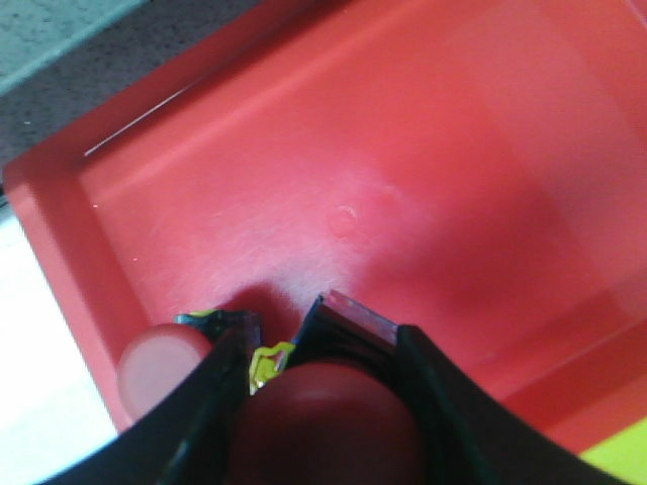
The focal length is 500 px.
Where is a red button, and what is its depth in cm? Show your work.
Location: (324, 420)
Edge pixels: (238, 423), (413, 423)
Size in pixels = 413 - 238 = 175 px
True size: about 3.2 cm
Depth = focal length * true size / size in pixels = 500 * 3.2 / 175 = 9.1 cm
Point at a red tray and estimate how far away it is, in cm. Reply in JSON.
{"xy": [425, 153], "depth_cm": 24.4}
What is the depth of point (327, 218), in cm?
24.9
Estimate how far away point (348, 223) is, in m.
0.247
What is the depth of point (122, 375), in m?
0.178
